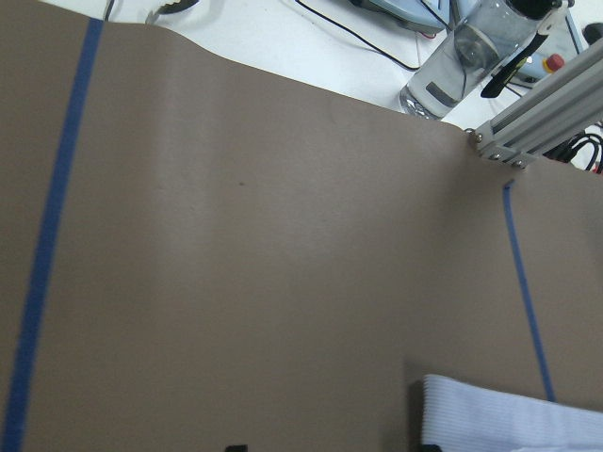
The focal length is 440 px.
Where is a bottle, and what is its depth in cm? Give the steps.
Position in the image: (497, 25)
Edge pixels: (455, 28), (493, 68)
Size in the image = sqrt((493 - 455)^2 + (68 - 28)^2) = 55 px
Actual size: about 6.3 cm
Depth = focal length * actual size / size in the image = 440 * 6.3 / 55 = 50.4 cm
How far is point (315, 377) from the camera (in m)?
0.30
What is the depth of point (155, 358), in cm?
26.5
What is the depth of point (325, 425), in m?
0.29
